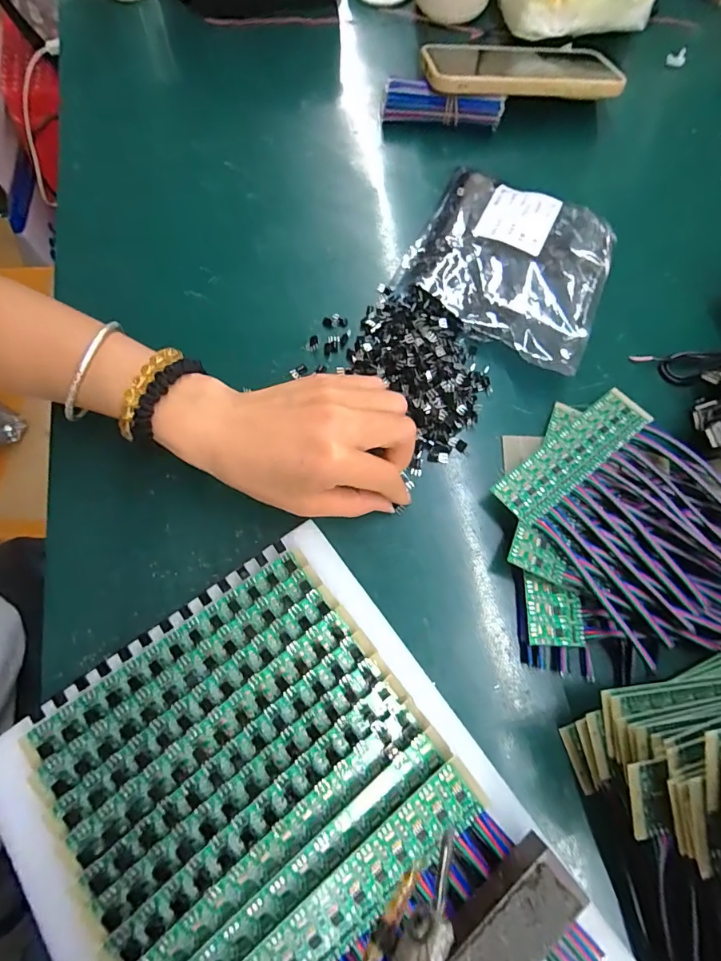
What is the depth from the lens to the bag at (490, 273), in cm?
33.9
